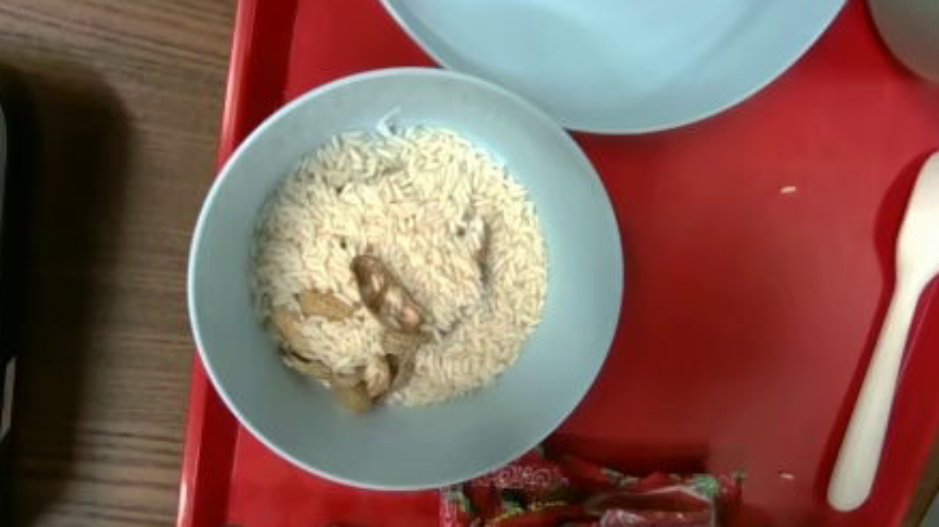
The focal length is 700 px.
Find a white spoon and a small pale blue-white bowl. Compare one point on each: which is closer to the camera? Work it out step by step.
White spoon: pixel (935, 228), depth ≈ 27.8 cm
Small pale blue-white bowl: pixel (397, 446), depth ≈ 22.0 cm
Comparison: 22.0 < 27.8
Closer: small pale blue-white bowl
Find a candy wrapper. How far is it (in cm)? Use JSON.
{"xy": [554, 489], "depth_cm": 26.6}
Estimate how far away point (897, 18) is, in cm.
23.4
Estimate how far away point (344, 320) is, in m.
0.21
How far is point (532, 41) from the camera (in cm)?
22.2
